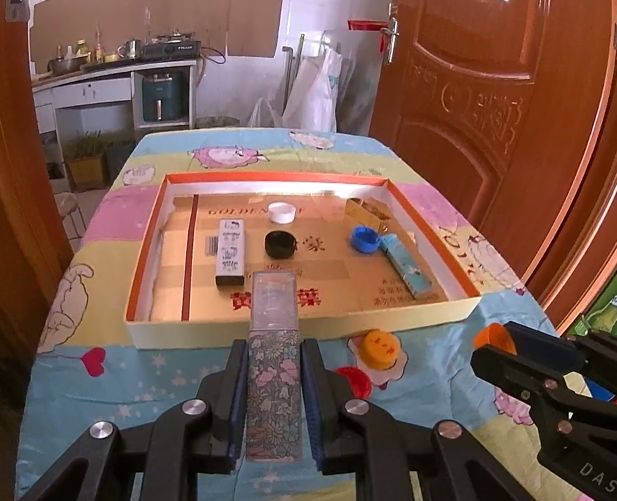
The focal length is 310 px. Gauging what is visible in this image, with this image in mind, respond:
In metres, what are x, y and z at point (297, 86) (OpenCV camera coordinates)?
(-0.039, -0.901, 1.512)

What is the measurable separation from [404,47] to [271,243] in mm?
971

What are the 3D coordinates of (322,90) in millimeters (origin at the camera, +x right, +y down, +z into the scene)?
(83, -785, 1355)

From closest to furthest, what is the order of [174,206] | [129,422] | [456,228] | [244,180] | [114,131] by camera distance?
1. [129,422]
2. [174,206]
3. [244,180]
4. [456,228]
5. [114,131]

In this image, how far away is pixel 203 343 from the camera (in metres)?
0.200

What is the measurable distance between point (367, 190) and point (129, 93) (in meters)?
1.528

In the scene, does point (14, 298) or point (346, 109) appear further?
point (346, 109)

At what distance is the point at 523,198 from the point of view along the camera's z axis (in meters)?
0.559

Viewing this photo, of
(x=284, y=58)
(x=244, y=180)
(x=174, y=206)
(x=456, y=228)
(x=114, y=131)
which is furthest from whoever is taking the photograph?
(x=284, y=58)

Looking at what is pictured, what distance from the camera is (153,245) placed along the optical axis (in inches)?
10.33

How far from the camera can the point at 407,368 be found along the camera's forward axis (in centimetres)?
21.9

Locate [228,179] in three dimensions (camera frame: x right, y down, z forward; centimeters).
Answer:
(-9.7, -8.9, 36.3)

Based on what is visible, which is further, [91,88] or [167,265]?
[91,88]

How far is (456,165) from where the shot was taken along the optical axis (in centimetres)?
75.6

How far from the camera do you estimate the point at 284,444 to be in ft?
0.286

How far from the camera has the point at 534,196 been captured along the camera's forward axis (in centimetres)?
52.9

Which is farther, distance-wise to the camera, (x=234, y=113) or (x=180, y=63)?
(x=234, y=113)

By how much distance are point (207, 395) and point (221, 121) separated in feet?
6.687

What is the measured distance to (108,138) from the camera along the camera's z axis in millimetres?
1540

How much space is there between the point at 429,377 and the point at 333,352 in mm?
81

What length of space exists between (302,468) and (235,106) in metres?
2.132

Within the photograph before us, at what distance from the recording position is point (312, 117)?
4.699 ft

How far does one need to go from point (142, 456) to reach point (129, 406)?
0.132m
